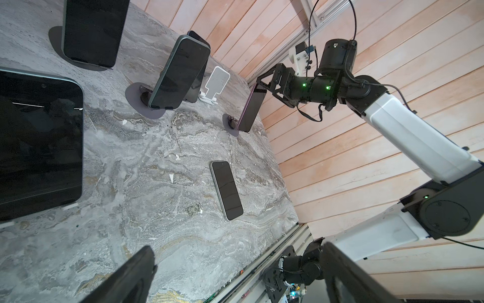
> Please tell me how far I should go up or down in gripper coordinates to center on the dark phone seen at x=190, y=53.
10.5 cm up.
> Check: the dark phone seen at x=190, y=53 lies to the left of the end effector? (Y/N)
Y.
